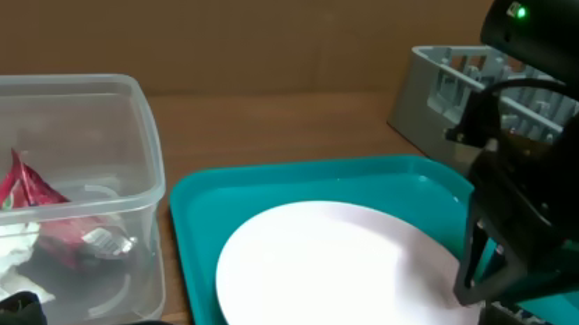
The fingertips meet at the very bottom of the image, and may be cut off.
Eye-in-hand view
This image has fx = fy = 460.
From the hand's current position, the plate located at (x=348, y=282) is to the right.
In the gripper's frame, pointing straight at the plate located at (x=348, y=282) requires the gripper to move down.
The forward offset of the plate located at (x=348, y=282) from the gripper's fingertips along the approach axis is 191 mm.
